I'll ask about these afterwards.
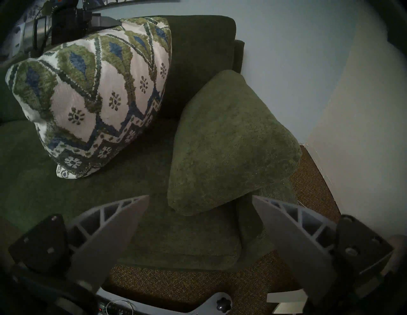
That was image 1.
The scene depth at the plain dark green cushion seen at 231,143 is 28 cm.
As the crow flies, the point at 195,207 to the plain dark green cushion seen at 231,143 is 15 cm.
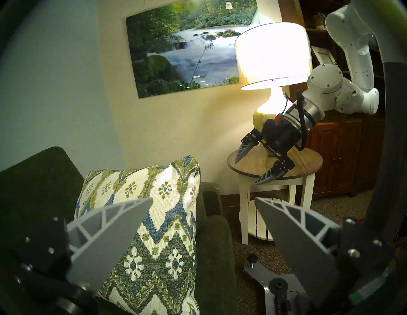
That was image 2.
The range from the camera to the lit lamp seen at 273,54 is 67 cm.
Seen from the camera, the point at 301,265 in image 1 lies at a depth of 6 cm.
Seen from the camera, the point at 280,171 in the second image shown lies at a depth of 35 cm.
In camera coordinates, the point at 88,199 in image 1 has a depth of 40 cm.
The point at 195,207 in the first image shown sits 32 cm from the camera.
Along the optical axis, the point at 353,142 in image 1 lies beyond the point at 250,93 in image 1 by 51 cm.
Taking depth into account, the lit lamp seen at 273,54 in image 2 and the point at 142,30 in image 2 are 124 cm apart.
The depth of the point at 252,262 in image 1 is 42 cm.
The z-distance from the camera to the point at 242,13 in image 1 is 76 cm.
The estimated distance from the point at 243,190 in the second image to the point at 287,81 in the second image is 72 cm.
